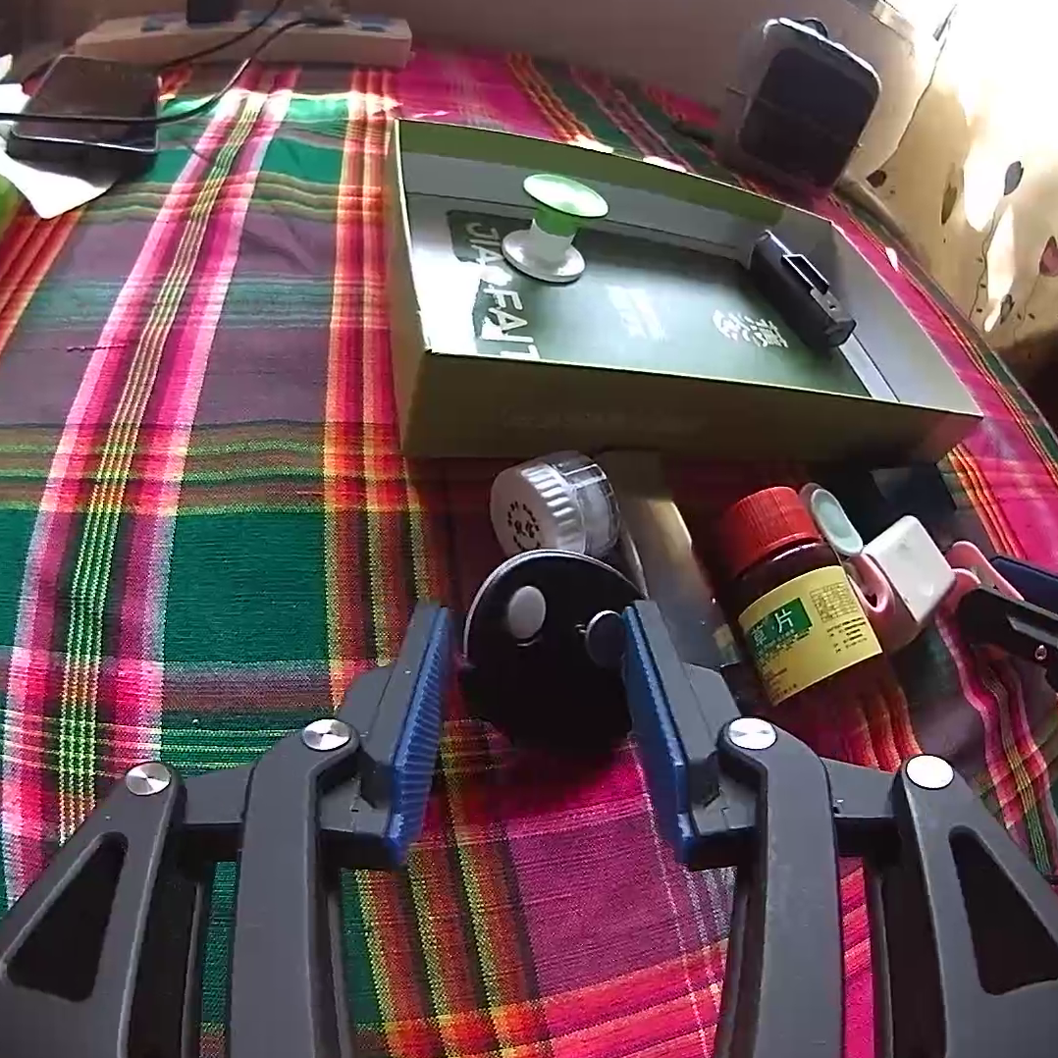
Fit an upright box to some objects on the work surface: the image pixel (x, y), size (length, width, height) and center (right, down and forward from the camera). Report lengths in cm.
brown medicine bottle: [795, 610], [5.0, 2.3, 3.1], [6.1, 1.9, 14.5] cm

